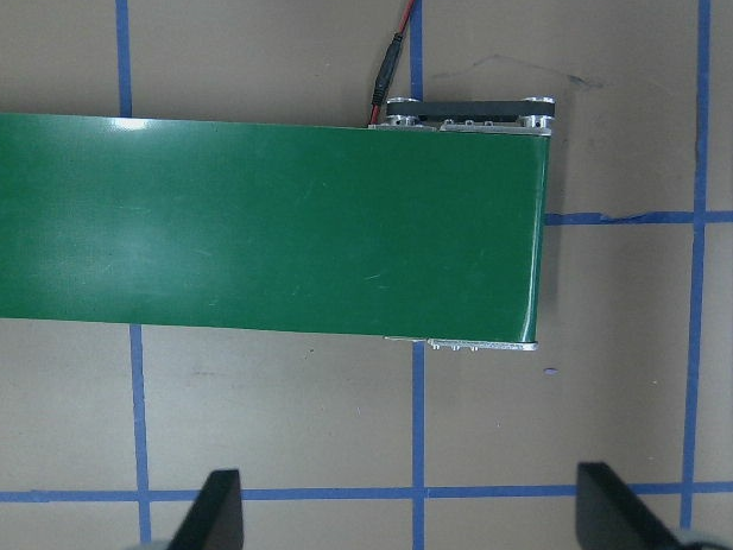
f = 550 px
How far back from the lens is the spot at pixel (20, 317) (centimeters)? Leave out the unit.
41.1
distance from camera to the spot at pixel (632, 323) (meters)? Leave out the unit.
0.474
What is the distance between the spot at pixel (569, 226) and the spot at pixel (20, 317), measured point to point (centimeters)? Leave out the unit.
44.1
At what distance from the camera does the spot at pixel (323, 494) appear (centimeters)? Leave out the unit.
49.0
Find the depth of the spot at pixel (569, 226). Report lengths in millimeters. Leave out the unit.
465
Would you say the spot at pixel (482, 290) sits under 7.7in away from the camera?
No
